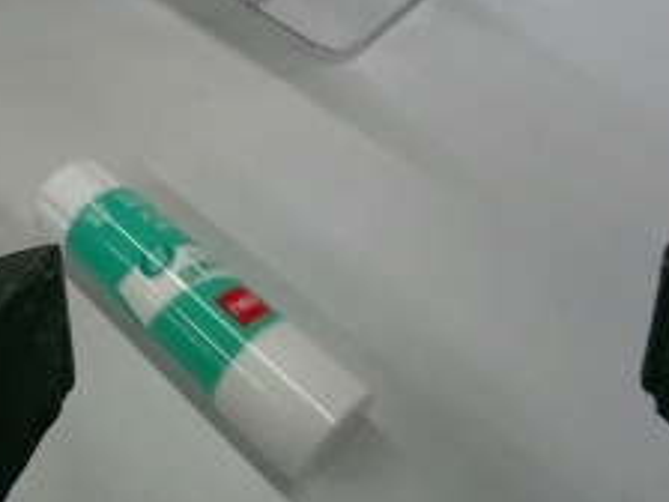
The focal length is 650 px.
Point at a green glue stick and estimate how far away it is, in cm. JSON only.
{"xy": [288, 395], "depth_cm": 13.4}
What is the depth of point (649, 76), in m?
0.201
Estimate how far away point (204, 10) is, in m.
0.231
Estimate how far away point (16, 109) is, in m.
0.213
